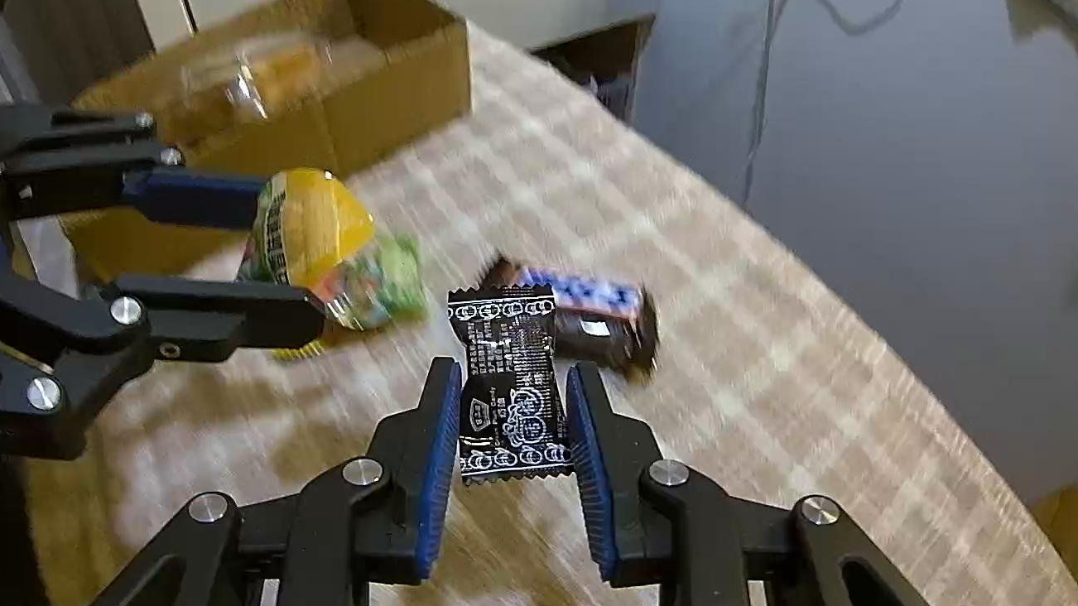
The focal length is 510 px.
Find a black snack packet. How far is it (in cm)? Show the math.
Position in the image: (511, 416)
Endpoints: (497, 288), (517, 477)
Size in pixels = √((517 - 497)² + (477 - 288)²) = 190 px
True size ≈ 4.7 cm
Distance from the camera = focal length × true size / size in pixels = 510 × 4.7 / 190 = 12.6 cm
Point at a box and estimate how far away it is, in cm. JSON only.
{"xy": [410, 84], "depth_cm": 27.6}
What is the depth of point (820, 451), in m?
0.176
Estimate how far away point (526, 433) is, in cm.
11.4
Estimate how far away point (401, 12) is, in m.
0.339
